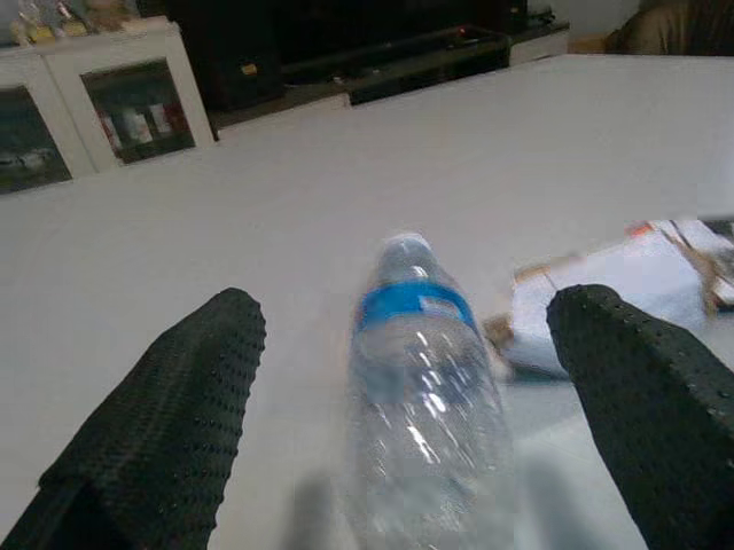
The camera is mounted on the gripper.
[request] Who's farther from the camera here, pixel column 254, row 232 or the plastic bottle located at column 419, row 411?
[reply] Pixel column 254, row 232 is the more distant one.
[request] Distance of pixel column 533, row 471 from the lens?
[reply] Close to 176 mm.
[request] Which is nearer to us in this shot, pixel column 666, row 450 or pixel column 403, row 258?
[reply] I'd say pixel column 666, row 450.
[request] What's the depth to pixel column 671, row 251?
[reply] Approximately 214 mm.
[request] Less than 480 mm from the camera: is that where pixel column 507, row 321 is?
[reply] Yes
[request] Measure the straight-line distance from the plastic bottle located at column 419, row 411 to pixel column 403, row 258.
[reply] It comes to 105 mm.
[request] If I'm looking through this camera, how far away is pixel column 392, row 350?
[reply] Approximately 165 mm.
[request] How much is the distance from pixel column 254, row 232 to pixel column 392, row 350?
[reply] Around 265 mm.
